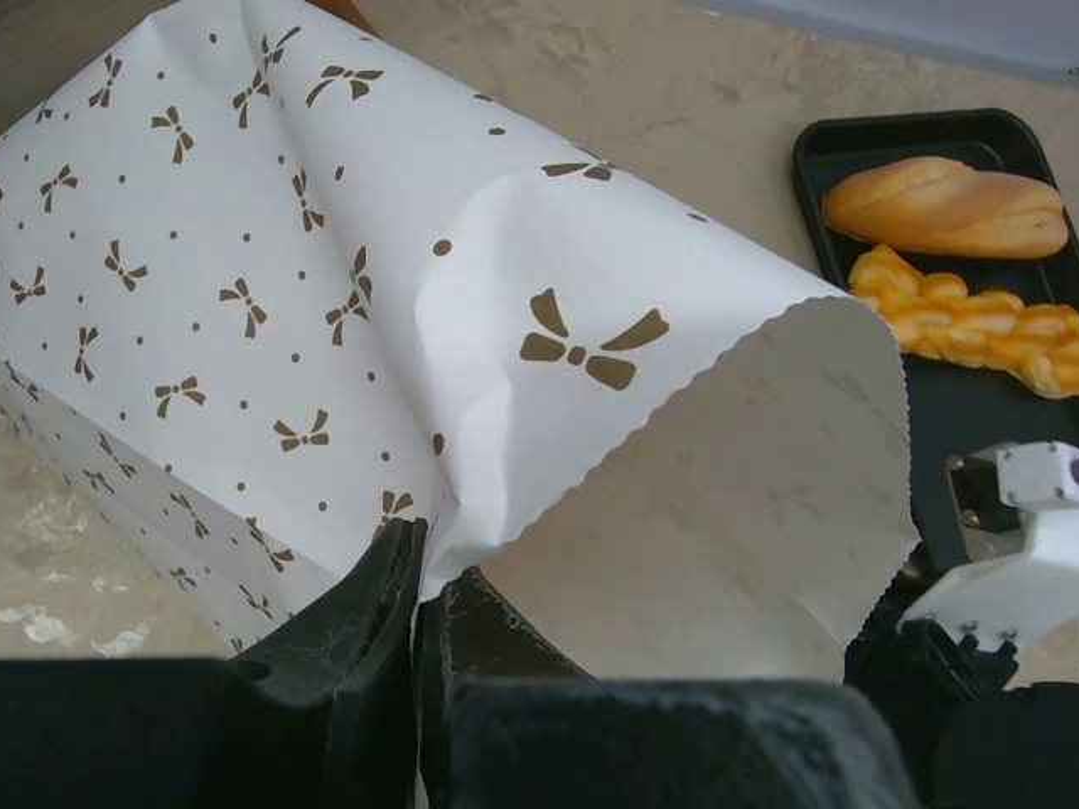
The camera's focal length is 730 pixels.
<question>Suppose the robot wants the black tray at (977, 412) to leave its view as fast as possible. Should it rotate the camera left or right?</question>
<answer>left</answer>
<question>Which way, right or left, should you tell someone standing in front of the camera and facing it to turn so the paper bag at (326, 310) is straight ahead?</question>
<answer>right</answer>
